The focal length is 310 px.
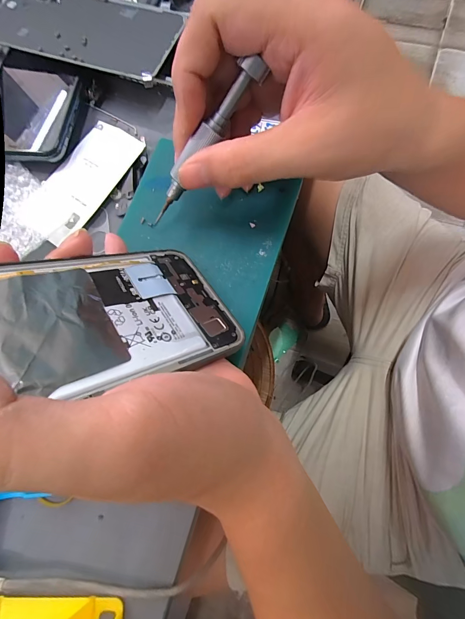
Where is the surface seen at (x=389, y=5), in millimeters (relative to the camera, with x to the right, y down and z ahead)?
(589, -1139, 1173)

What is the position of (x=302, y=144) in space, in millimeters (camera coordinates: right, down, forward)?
(33, -79, 150)

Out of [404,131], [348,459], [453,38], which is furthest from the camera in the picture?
[453,38]

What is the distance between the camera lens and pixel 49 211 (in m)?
0.228

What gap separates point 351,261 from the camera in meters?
0.462

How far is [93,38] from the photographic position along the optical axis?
0.804 feet

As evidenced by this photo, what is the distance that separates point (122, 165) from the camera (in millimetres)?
234

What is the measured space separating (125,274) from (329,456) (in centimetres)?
33.8

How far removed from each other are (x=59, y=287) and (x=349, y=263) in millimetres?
422

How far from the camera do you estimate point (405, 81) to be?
0.154 m

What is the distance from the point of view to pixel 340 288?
0.498m

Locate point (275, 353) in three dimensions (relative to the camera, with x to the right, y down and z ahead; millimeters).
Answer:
(125, 127, 912)

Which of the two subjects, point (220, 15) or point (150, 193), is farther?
point (150, 193)

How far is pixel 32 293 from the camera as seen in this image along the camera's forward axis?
12.9cm

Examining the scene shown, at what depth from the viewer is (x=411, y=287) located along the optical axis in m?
0.427

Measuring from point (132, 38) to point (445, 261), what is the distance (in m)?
0.438

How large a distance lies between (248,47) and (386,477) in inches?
16.58

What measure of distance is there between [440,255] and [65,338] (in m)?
0.476

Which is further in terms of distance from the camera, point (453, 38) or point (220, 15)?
point (453, 38)

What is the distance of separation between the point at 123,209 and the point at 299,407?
1.197 ft

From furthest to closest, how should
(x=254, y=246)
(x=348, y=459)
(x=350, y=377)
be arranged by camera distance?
(x=350, y=377) → (x=348, y=459) → (x=254, y=246)

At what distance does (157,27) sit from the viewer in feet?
0.816

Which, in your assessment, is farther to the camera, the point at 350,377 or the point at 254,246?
the point at 350,377
